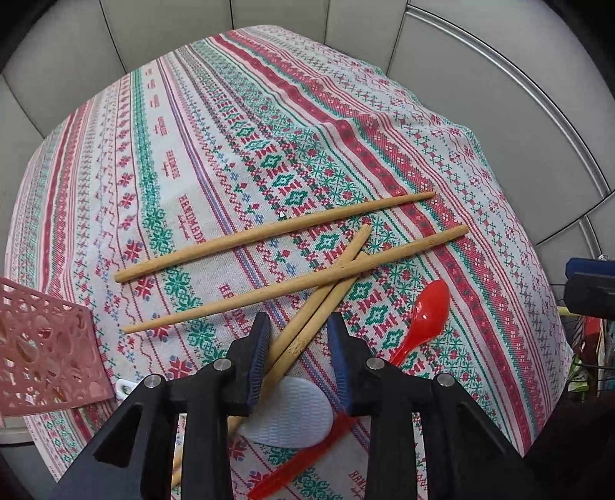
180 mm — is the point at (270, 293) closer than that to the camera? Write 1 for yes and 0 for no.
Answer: 1
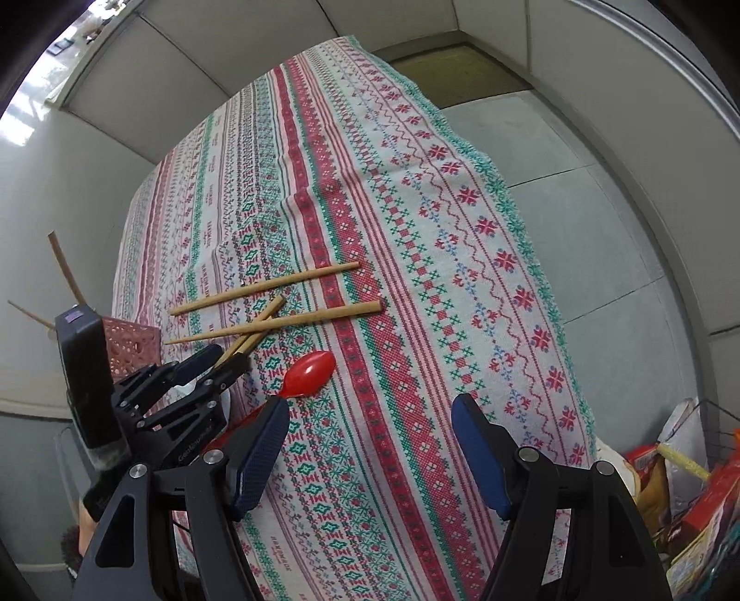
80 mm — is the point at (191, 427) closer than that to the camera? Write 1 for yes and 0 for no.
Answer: 0
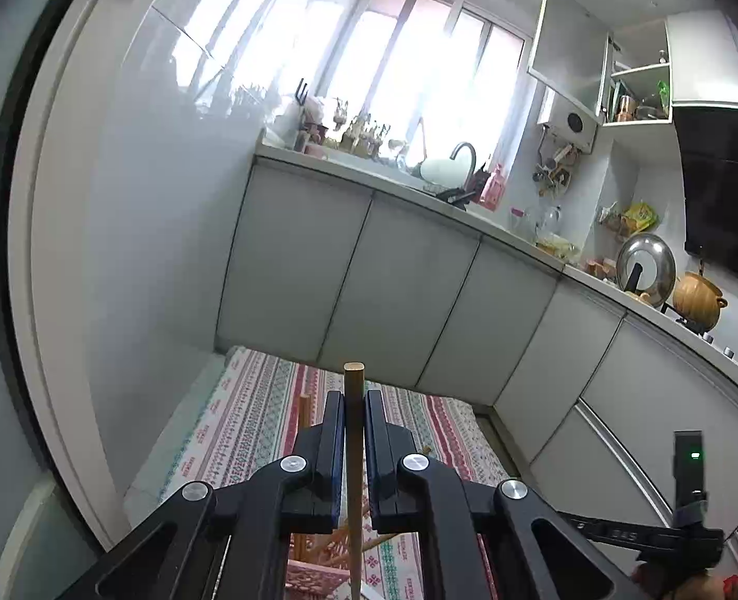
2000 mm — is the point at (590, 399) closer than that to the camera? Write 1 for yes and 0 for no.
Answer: 1
